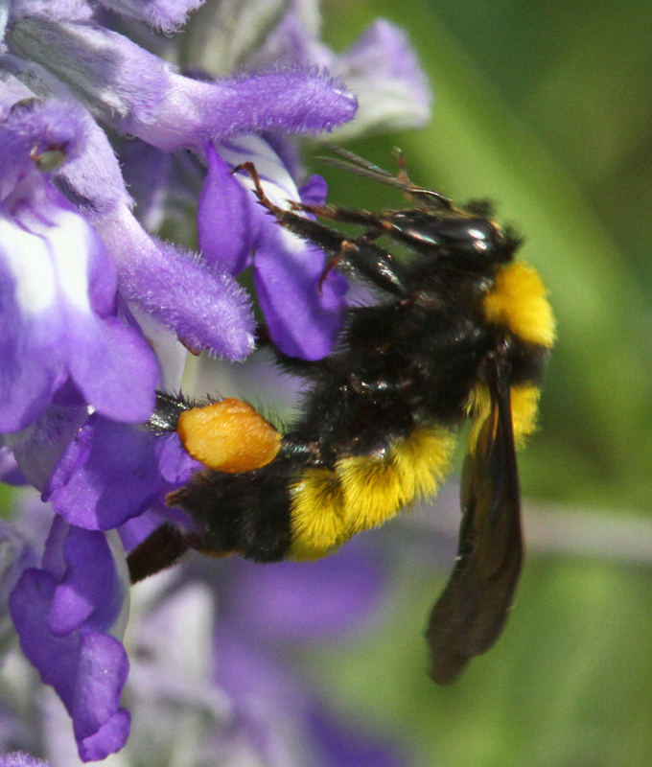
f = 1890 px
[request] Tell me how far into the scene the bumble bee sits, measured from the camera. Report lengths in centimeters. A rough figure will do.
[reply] 9 centimeters
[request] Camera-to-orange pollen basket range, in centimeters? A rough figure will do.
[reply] 8 centimeters
